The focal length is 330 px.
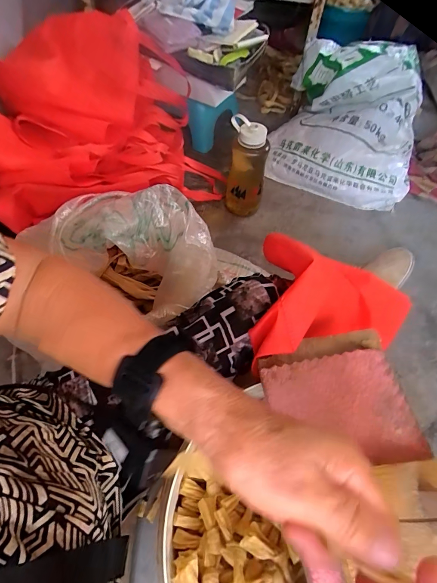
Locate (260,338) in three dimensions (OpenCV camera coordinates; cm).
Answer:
(5.0, 5.5, 38.7)

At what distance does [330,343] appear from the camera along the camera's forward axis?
39.9 cm

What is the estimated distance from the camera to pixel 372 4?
1361 millimetres

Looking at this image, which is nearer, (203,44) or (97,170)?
(97,170)

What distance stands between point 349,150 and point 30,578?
3.471 feet

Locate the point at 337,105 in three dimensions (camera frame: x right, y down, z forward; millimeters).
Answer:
(393, -611, 1078)

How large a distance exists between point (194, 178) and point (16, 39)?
58.6cm

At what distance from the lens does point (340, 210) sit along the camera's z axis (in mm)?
1029

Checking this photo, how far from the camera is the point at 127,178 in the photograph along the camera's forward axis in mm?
756

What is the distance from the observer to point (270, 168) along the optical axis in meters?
1.050

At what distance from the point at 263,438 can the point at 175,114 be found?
37.51 inches

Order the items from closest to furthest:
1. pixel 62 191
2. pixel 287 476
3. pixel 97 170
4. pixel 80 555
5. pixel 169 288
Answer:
pixel 287 476 < pixel 80 555 < pixel 169 288 < pixel 62 191 < pixel 97 170

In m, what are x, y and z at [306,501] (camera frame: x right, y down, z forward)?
(0.044, 0.104, 0.162)

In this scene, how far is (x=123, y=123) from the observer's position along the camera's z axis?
0.909m

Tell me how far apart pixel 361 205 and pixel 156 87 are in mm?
685

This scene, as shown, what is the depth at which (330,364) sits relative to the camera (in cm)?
38.1

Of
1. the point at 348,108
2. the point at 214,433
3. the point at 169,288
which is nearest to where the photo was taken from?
the point at 214,433

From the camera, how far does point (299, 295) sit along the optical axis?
1.240 feet

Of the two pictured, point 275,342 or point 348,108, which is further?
point 348,108

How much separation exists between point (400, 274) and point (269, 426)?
661mm

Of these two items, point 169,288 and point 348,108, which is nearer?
point 169,288

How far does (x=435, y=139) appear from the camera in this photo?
3.592 ft

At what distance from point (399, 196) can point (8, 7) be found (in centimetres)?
121.5
